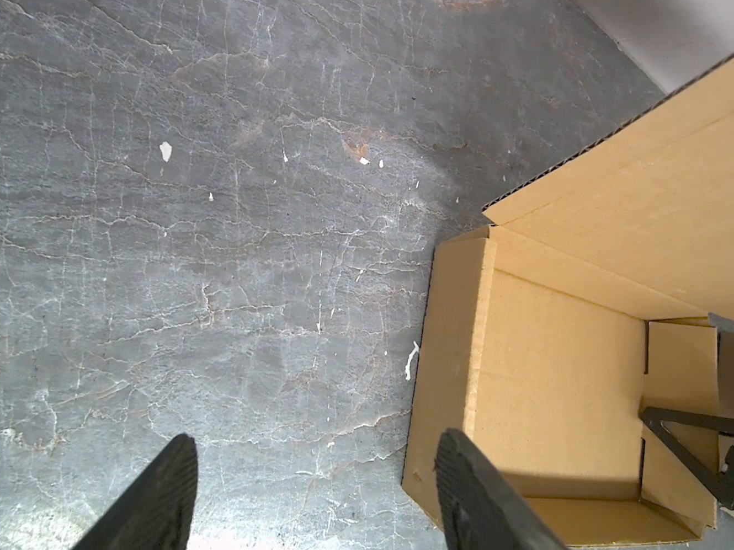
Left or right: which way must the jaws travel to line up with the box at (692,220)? Confirmed: right.
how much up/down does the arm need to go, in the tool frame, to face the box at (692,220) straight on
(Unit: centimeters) Looks like 0.8 centimetres up.
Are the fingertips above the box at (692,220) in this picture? No.
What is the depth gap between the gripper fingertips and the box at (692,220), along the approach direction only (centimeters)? That'd be 12.2 centimetres.
